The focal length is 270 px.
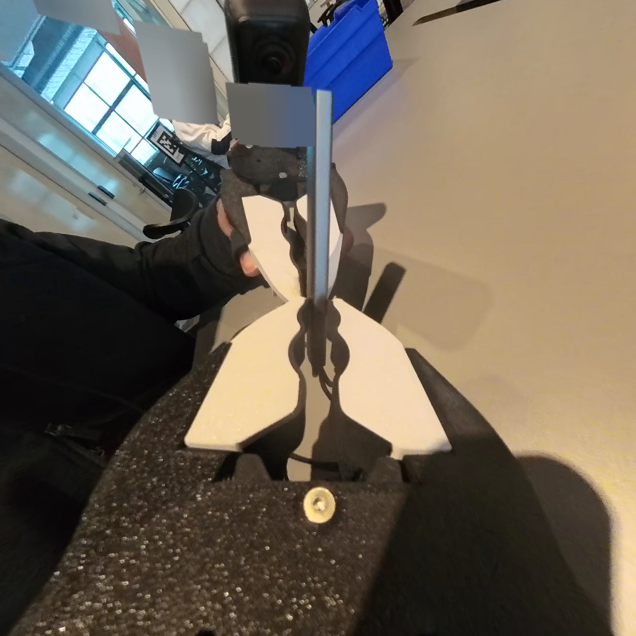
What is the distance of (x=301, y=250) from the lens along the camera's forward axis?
0.196 metres

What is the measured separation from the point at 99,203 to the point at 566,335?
3564 mm

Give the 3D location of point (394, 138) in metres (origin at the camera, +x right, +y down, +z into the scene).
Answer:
(0.095, -0.222, 0.329)

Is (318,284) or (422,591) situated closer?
(422,591)

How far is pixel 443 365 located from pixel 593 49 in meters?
0.283

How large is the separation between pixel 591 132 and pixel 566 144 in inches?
0.50

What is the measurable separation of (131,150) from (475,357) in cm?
570.1

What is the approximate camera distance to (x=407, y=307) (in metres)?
0.188

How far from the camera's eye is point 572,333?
12.5 centimetres

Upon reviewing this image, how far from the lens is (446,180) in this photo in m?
0.231

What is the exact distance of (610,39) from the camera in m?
0.203

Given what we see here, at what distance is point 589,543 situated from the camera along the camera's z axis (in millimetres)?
92

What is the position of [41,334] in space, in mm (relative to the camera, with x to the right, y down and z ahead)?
(-246, 15, 237)

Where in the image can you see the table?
(499, 172)

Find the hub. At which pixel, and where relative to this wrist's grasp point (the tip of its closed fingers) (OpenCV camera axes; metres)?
(320, 206), offset (0.002, -0.039, -0.024)

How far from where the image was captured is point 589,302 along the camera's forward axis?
0.127 metres

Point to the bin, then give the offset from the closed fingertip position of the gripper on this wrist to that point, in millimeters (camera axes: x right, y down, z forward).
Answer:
(347, 61), offset (50, -416, 301)

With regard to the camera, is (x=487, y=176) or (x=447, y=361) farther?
(x=487, y=176)

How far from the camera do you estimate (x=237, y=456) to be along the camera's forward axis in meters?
0.061

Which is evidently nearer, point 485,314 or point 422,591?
point 422,591
